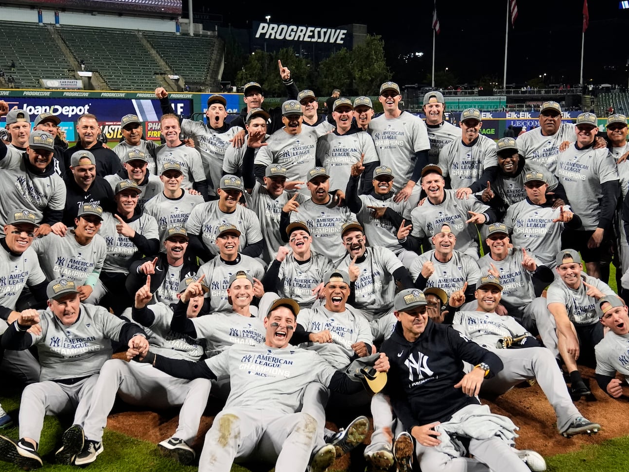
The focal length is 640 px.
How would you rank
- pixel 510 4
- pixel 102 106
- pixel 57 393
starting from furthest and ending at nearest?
pixel 510 4 > pixel 102 106 > pixel 57 393

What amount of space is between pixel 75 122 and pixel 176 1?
23.2 m

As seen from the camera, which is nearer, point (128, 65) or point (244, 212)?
point (244, 212)

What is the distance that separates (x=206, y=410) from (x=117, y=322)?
129 centimetres

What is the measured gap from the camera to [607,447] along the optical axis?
18.8 ft

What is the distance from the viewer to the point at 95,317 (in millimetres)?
6371

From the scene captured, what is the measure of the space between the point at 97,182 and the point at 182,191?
111cm

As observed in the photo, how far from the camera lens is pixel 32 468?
5.46 m

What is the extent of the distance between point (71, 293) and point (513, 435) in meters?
4.16

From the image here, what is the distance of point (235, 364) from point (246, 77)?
4946cm

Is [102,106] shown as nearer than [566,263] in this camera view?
No

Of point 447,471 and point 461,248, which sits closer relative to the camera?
point 447,471

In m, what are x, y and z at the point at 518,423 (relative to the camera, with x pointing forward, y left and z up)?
(6.25, -2.02, -1.85)

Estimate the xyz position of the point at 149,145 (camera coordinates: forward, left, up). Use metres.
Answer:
(10.33, 2.62, 1.44)

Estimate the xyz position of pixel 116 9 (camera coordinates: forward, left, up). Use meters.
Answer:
(50.05, 15.17, 17.44)

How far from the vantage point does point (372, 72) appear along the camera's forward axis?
57257mm

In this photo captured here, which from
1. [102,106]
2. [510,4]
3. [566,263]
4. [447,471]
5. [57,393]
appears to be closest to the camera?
[447,471]

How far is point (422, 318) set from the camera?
559cm

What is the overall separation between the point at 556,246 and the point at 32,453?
6.34 m

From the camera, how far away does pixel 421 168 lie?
30.6 ft

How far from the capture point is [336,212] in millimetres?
8348

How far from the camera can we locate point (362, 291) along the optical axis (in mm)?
7559

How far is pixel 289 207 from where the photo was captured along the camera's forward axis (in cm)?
801
